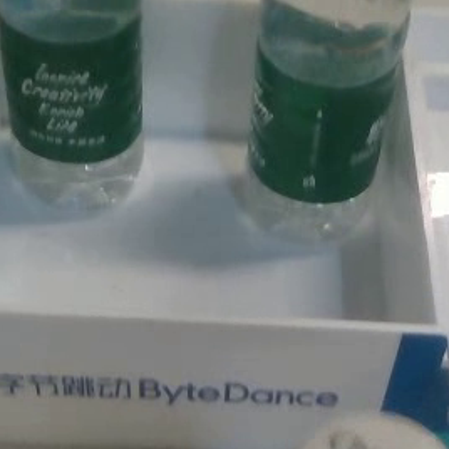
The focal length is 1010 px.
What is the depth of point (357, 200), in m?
0.461
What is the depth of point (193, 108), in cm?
51.3
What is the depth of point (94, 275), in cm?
45.8
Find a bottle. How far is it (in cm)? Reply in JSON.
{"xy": [69, 10], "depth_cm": 39.8}
